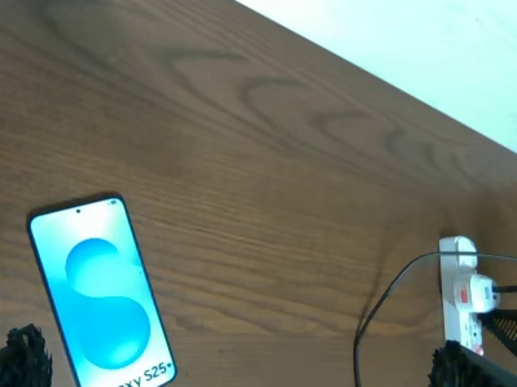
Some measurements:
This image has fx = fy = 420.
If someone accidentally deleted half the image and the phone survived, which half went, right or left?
Right
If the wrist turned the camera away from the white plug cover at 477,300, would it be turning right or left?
Left
